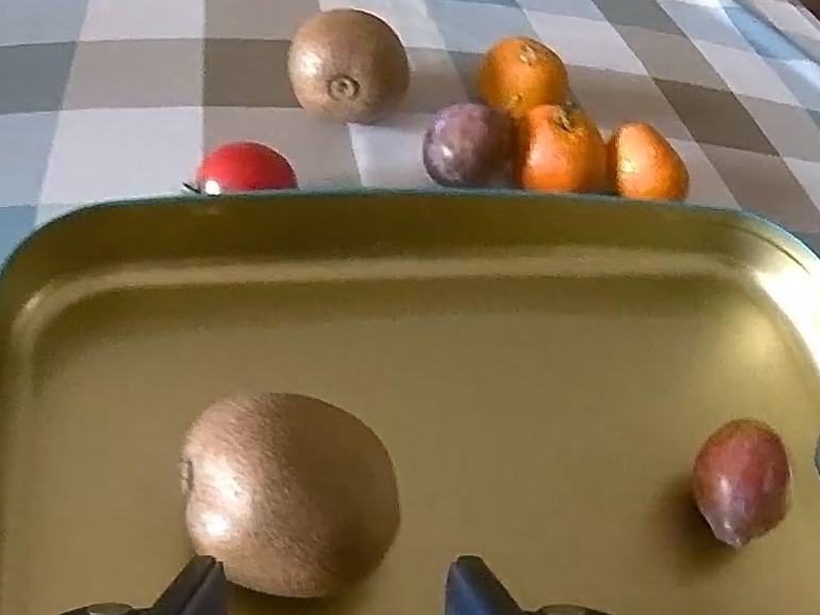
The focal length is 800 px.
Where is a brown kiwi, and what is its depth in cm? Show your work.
Position in the image: (287, 481)
Opposite edges: (185, 495), (397, 495)
Span in pixels = 397 - 185 = 212 px
True span ≈ 5.1 cm
Depth = focal length · true span / span in pixels = 800 · 5.1 / 212 = 19.2 cm
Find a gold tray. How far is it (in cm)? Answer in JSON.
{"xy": [542, 360], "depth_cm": 26.5}
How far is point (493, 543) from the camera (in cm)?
22.3
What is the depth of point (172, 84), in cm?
33.7
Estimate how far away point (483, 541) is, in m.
0.22
